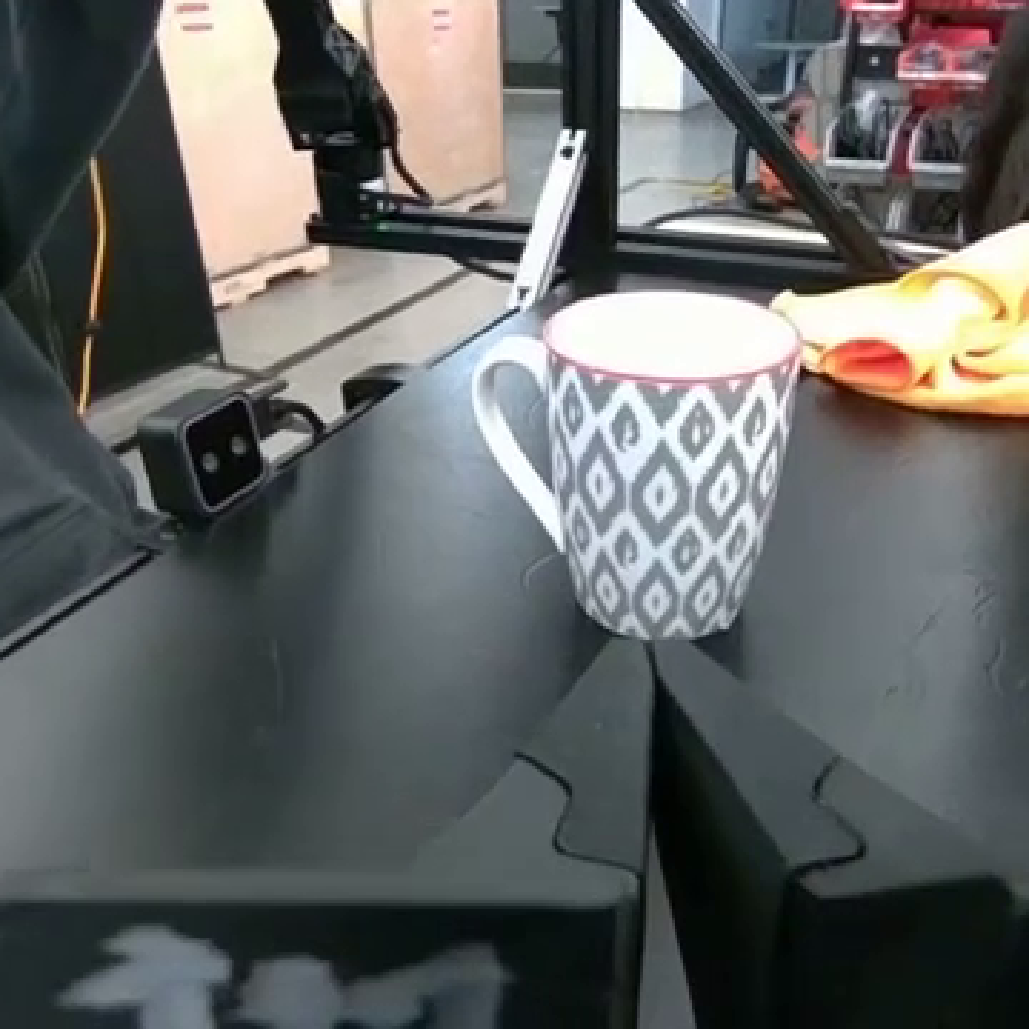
With columns numbered from the right edge, is the column shift that would bring the orange-yellow cloth at column 944, row 341 to the centre positive or negative? Return JSON. -> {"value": "positive"}
In a right-to-left scan of the image, is the orange-yellow cloth at column 944, row 341 met before or after the midpoint? Return JSON. -> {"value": "before"}
